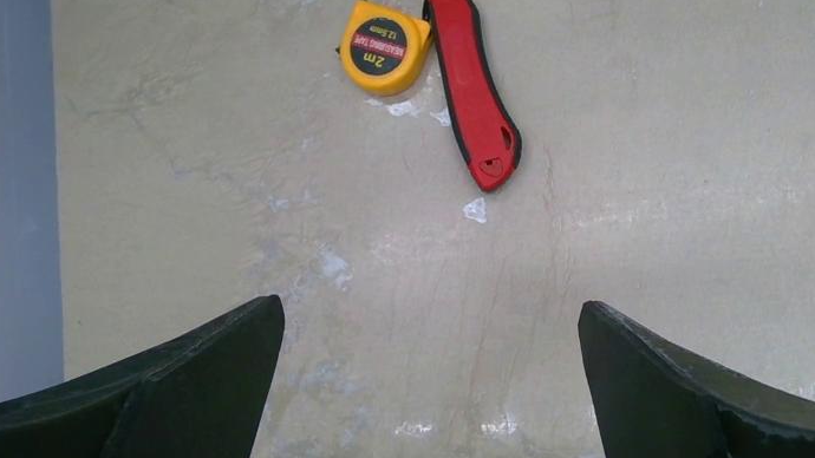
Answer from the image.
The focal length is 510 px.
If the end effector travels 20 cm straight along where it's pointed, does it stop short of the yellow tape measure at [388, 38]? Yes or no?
yes

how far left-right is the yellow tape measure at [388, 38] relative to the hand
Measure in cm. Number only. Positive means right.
-3.8

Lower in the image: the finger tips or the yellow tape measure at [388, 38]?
the finger tips

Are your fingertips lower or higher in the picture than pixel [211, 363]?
higher

